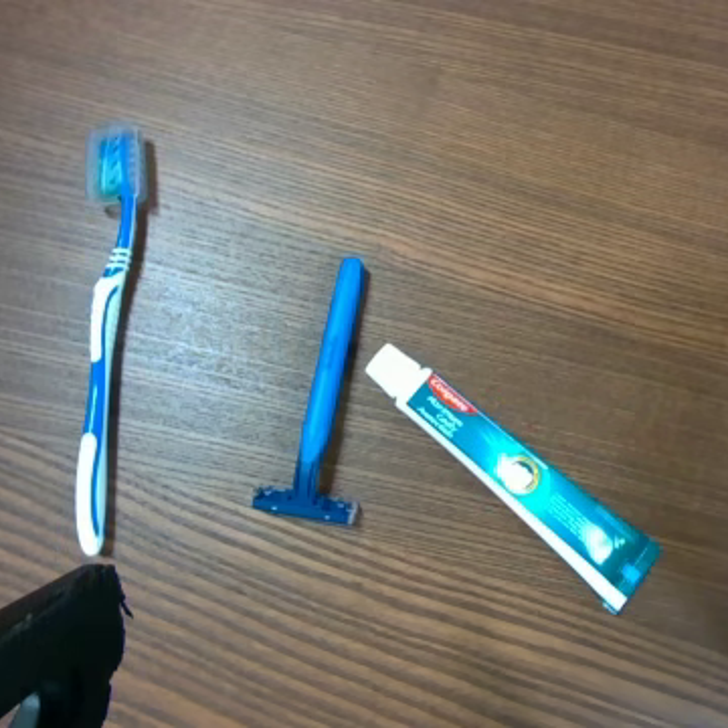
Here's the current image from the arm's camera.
<question>How far is the blue-white toothbrush at (100,346) displaced sideways from the gripper fingers? Report lengths in meters.</question>
<answer>left 0.146 m</answer>
<question>how far is the hand from the flat toothpaste tube at (506,480) at the finger tips
Report lengths in meters.</question>
<answer>0.172 m</answer>
<question>Compute the distance along the gripper's forward axis from the finger tips to the blue-white toothbrush at (100,346). Report lengths in meters.</question>
<answer>0.184 m</answer>
<question>Would the hand remain short of the blue plastic razor at (324,395) following a 0.087 m forward move along its axis?</question>
<answer>yep</answer>
<question>Tell me if the blue plastic razor at (324,395) is further right than the fingers.</question>
<answer>nope</answer>
